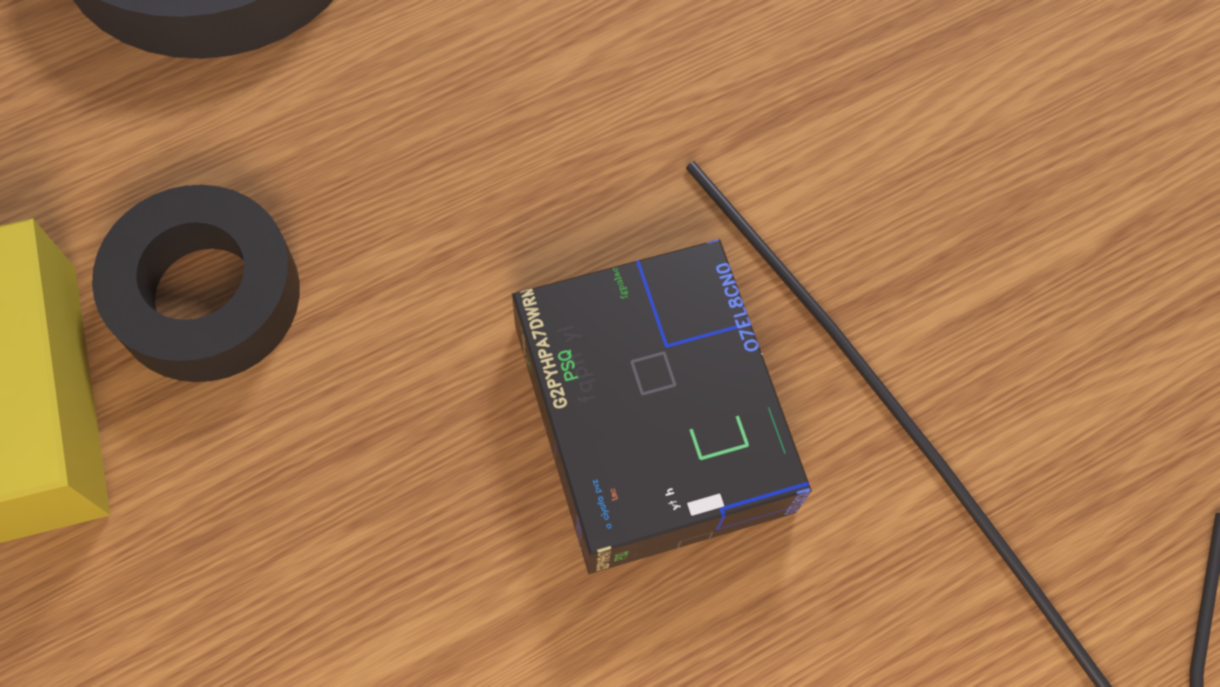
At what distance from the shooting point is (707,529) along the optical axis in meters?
0.366

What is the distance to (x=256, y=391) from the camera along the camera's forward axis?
39.4 centimetres

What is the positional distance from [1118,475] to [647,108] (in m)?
0.191

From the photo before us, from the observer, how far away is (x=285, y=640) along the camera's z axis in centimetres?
36.7

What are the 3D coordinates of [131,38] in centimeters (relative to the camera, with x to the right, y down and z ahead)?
(-16.1, -10.2, 43.1)

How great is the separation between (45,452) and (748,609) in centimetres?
20.1

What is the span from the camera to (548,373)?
369 millimetres

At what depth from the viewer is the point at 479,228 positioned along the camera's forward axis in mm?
416

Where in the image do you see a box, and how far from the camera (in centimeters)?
(657, 405), 36.6 centimeters

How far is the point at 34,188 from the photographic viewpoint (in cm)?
41.6

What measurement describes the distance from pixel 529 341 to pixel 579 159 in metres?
0.082

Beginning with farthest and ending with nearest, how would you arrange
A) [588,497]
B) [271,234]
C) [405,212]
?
1. [405,212]
2. [271,234]
3. [588,497]

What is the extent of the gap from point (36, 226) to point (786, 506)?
0.763 feet

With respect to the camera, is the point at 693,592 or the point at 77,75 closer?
the point at 693,592

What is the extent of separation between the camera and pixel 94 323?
15.75 inches

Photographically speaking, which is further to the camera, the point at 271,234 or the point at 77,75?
the point at 77,75

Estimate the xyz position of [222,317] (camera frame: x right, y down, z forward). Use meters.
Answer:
(-0.115, -0.008, 0.382)

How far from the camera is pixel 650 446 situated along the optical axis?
362 millimetres
